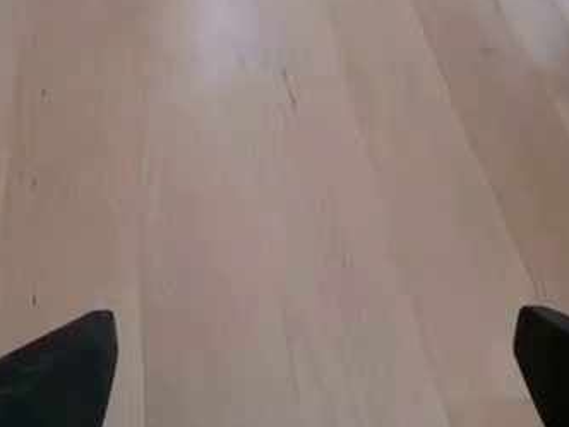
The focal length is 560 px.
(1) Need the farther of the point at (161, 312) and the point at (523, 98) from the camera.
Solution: the point at (523, 98)
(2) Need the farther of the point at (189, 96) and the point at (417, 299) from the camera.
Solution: the point at (189, 96)
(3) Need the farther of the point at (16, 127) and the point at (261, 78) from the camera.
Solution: the point at (261, 78)
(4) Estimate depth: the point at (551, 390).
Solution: 9.6 cm
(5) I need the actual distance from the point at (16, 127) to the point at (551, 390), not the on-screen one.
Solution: 20.0 cm
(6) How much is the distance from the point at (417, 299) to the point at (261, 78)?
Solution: 11.7 cm
